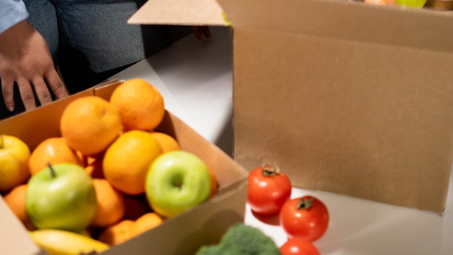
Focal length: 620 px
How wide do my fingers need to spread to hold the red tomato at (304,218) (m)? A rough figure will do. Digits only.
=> 0.07
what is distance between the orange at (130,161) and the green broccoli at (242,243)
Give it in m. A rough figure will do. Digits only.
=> 0.18
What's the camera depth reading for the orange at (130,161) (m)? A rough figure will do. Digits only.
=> 0.77
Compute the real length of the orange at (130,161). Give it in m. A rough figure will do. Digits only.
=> 0.08
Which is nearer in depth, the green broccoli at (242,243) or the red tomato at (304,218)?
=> green broccoli
